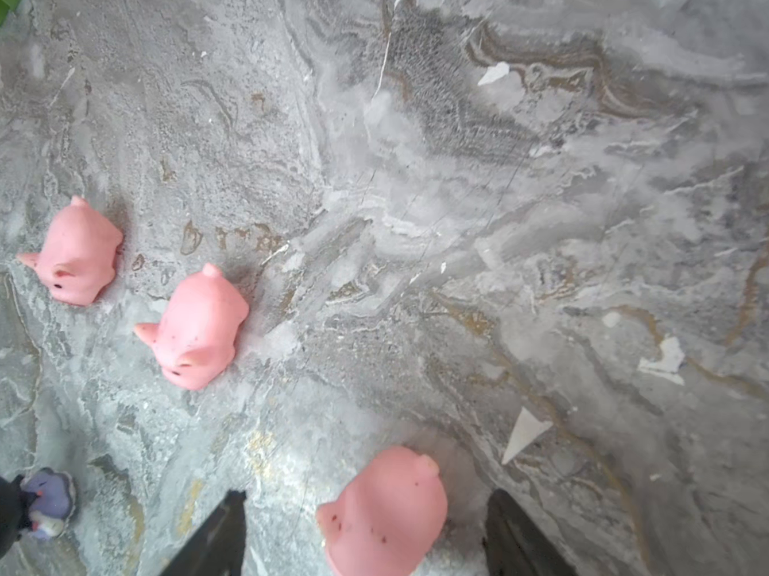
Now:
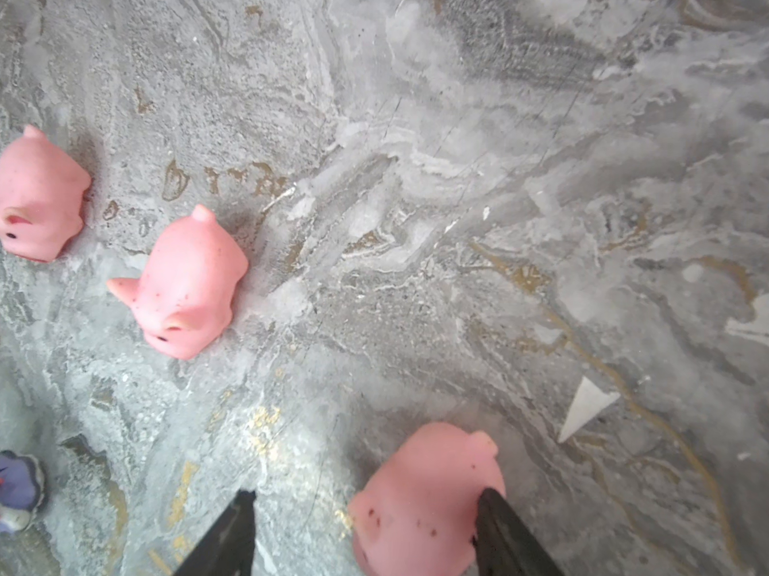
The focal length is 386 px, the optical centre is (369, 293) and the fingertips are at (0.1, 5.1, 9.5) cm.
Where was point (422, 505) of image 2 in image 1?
[375, 515]
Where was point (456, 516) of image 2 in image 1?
[403, 525]
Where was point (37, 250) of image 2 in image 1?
[77, 297]
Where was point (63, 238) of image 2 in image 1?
[98, 287]
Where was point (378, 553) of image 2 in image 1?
[342, 558]
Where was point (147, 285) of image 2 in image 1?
[165, 329]
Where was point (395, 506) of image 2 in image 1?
[355, 516]
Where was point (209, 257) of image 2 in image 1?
[215, 306]
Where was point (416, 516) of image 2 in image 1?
[370, 524]
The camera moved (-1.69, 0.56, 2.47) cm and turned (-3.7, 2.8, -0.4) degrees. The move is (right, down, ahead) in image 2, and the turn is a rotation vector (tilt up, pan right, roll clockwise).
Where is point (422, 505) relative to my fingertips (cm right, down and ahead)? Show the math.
Same point in image 1: (375, 515)
Lens distortion: small
Corrected for the turn = (375, 515) rotated by (3.7, -2.8, 0.4) degrees = (355, 483)
Shift in x = 355 - 422 = -67 px
Pixels from centre = 355 - 369 = -14 px
Depth = (focal length * move right - pixels from centre * move ahead) / shift = (386 * (-1.69) - (-14) * 2.47) / (-67) = (-652.34 - (-34.58)) / (-67) = -617.76 / (-67) = 9.2 cm
Right of the camera: about 1.3 cm
Down from the camera: about 4.7 cm
Offset = (right, down, depth) - fingertips = (1.3, 4.7, 9.2) - (0.1, 5.1, 9.5) = (1.2, -0.4, -0.3) cm
Would the fingertips close on that exact spot? yes
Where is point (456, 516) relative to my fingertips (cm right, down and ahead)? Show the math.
Same point in image 1: (403, 525)
Lens distortion: small
Corrected for the turn = (403, 525) rotated by (3.7, -2.8, 0.4) degrees = (382, 492)
Shift in x = 382 - 456 = -74 px
Pixels from centre = 382 - 369 = 13 px
Depth = (focal length * move right - pixels from centre * move ahead) / shift = (386 * (-1.69) - 13 * 2.47) / (-74) = (-652.34 - 32.11) / (-74) = -684.45 / (-74) = 9.2 cm
Right of the camera: about 2.1 cm
Down from the camera: about 5.0 cm
Offset = (right, down, depth) - fingertips = (2.1, 5.0, 9.2) - (0.1, 5.1, 9.5) = (2.0, -0.1, -0.3) cm
Would the fingertips close on that exact spot? maybe
